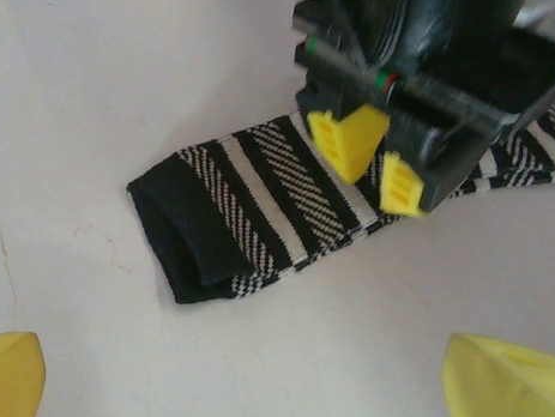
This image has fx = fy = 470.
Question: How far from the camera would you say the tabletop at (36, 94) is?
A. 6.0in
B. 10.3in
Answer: B

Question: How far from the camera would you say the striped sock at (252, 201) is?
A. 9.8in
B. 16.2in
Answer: A

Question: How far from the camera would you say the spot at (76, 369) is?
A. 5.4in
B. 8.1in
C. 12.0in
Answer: B

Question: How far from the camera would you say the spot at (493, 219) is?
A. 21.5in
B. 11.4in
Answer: B

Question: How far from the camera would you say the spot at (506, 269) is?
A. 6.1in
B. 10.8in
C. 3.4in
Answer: B

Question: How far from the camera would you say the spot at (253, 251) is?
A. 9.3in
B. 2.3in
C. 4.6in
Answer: A

